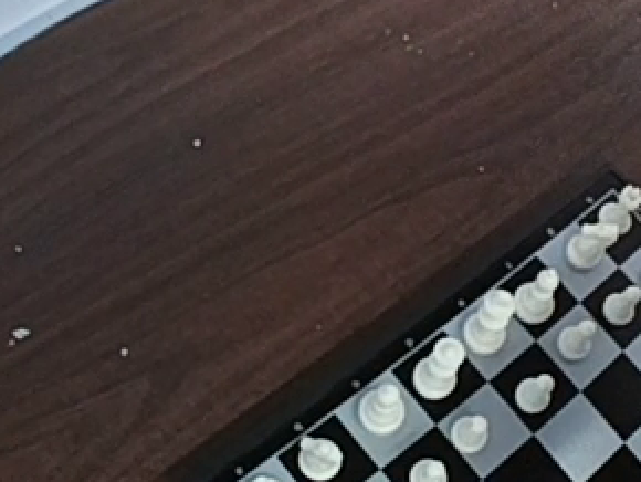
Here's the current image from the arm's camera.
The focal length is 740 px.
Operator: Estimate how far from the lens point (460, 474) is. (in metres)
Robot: 0.304
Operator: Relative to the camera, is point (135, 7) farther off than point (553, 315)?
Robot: yep
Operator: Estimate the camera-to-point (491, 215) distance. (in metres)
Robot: 0.384
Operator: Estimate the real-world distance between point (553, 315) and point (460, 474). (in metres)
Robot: 0.089
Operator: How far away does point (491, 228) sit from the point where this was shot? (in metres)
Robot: 0.380
